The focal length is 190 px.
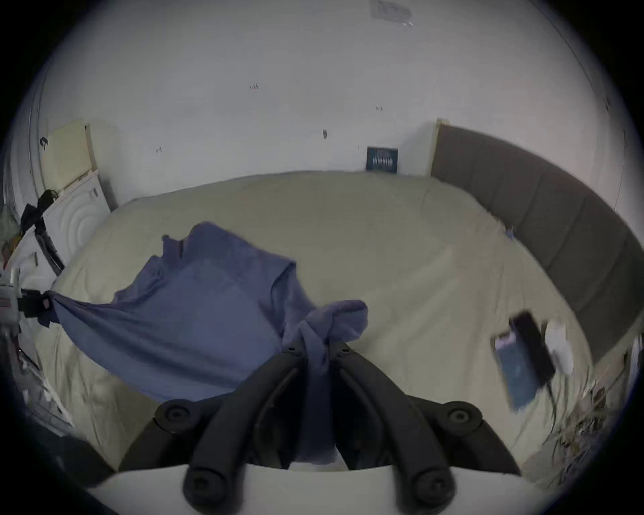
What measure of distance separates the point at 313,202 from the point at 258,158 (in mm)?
549

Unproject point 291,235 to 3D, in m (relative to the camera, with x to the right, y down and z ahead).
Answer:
(-0.069, -0.052, 0.428)

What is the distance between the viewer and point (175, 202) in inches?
26.93

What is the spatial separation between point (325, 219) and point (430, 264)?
0.28m

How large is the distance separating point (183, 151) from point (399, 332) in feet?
4.09

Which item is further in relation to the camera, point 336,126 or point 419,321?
point 336,126

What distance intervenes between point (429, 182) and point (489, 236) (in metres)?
0.45

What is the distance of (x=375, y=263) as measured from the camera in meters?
0.35

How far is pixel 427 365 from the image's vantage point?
20.6 cm

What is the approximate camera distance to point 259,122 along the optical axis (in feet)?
2.45

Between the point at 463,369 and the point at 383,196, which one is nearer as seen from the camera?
the point at 463,369

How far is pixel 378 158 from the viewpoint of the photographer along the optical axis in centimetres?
90.2

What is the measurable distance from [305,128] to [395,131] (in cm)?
46.4

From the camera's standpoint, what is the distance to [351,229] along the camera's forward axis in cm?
44.1

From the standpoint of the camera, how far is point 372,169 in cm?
94.2

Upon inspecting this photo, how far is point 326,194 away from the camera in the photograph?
614mm

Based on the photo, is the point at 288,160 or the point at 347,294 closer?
the point at 347,294

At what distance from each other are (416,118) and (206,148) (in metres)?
1.12

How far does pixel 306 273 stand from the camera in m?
0.34

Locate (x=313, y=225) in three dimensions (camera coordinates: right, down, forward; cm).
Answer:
(-2.0, -7.9, 45.9)

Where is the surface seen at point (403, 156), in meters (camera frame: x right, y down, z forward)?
(0.445, -0.554, 0.891)

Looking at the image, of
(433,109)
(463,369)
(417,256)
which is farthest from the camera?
(433,109)

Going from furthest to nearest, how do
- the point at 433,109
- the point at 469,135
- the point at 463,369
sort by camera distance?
the point at 433,109 → the point at 469,135 → the point at 463,369
